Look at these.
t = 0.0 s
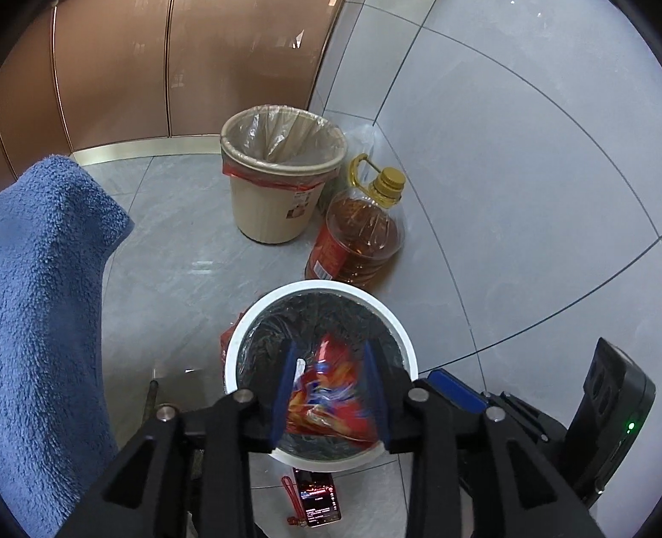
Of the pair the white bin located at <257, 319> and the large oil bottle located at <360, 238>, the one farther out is the large oil bottle.
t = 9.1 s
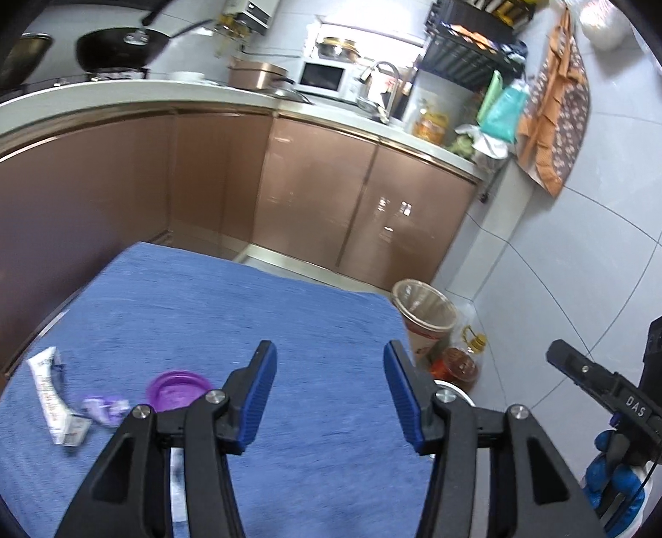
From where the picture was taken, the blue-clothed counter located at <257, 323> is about 38.9 cm away.
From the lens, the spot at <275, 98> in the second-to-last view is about 66.6 cm away.
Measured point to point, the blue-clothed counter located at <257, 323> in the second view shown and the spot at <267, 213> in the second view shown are 89.0 cm apart.
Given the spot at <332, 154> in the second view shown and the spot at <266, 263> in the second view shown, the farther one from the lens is the spot at <266, 263> in the second view shown.
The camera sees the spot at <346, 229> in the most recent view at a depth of 115.4 cm.
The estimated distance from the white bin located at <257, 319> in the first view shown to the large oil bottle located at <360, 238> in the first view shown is 24.6 cm.
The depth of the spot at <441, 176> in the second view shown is 95.3 cm.
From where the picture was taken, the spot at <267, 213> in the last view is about 118.9 cm away.
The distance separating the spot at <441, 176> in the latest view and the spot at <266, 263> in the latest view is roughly 93.1 cm.
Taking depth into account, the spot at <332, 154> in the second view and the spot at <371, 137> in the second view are 17.6 cm apart.
